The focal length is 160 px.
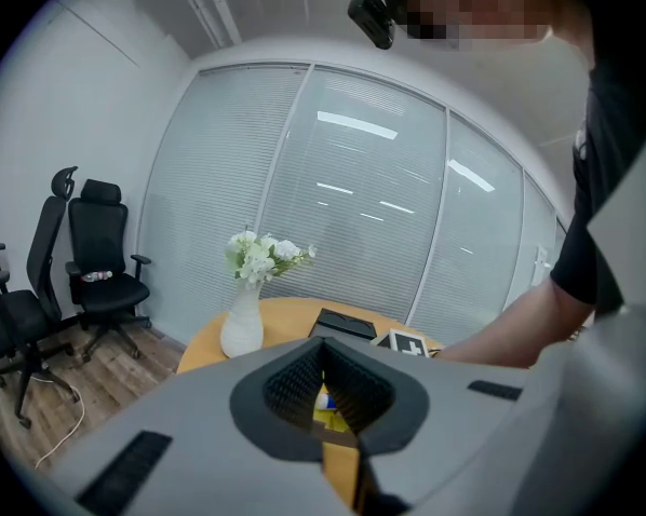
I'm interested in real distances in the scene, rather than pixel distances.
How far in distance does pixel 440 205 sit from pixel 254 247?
1178 mm

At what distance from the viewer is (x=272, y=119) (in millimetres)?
862

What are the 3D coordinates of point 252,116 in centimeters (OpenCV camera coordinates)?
(-47.4, -98.1, 85.2)

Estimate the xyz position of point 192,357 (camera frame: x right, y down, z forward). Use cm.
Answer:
(-29.8, 23.3, 27.7)

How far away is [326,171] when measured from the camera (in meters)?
0.915

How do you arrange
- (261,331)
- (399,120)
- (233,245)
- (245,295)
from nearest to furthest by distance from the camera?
(233,245) → (245,295) → (261,331) → (399,120)

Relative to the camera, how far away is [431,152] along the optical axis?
0.909 meters

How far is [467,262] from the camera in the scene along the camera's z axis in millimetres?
1002

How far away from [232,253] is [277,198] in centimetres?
75.2

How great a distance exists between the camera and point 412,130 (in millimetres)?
890

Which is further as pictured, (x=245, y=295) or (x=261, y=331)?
(x=261, y=331)

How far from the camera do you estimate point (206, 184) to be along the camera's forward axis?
2.920 feet

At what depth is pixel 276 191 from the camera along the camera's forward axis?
0.920m

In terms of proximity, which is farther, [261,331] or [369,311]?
[369,311]

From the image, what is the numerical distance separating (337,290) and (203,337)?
76.1cm

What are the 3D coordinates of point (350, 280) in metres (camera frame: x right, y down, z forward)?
(0.169, 0.136, 0.989)

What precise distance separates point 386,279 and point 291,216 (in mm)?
702

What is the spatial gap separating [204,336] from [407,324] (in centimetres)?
114.8

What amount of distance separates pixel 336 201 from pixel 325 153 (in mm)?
311

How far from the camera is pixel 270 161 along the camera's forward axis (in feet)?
2.926

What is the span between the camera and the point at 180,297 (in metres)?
0.961

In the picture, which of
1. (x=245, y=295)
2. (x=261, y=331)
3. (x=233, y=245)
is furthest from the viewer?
(x=261, y=331)

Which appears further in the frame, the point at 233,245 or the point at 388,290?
the point at 388,290
